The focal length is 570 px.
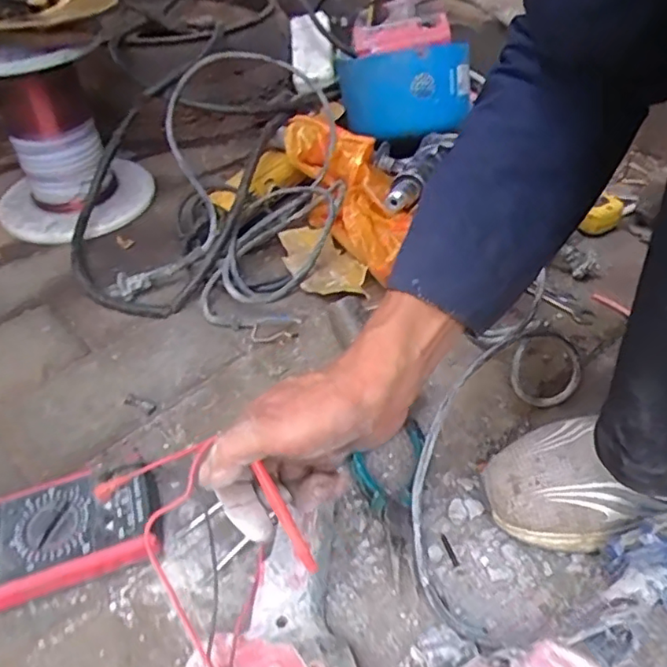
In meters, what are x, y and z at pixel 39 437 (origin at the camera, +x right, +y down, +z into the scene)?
(-0.288, 0.102, 0.561)

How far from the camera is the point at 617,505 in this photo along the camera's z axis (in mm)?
425

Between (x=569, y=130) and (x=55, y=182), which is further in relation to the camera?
(x=55, y=182)

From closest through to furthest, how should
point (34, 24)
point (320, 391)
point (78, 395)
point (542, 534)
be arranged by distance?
point (320, 391), point (542, 534), point (78, 395), point (34, 24)

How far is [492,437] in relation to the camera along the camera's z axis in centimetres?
54.0

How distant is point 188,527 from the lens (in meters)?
0.484

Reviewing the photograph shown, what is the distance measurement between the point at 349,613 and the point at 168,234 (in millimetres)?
577

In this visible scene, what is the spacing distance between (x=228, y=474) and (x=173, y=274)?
0.427 metres

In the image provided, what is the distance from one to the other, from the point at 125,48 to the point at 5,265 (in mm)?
408

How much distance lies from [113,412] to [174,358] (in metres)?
0.084

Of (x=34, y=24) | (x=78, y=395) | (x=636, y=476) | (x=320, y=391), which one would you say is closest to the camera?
(x=320, y=391)

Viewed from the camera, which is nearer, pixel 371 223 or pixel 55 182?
pixel 371 223

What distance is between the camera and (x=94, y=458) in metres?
0.542

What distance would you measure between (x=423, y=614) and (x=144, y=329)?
430 mm

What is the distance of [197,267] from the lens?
701mm

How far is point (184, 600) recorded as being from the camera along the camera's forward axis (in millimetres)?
442

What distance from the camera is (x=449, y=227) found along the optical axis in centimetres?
33.5

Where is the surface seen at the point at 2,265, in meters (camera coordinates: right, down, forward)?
(-0.467, -0.096, 0.807)

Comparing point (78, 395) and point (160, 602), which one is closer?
point (160, 602)

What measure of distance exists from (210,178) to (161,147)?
162mm

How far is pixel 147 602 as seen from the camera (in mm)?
446

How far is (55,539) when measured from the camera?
0.452 m

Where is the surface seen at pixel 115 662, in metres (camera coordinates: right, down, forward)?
(-0.159, 0.240, 0.416)
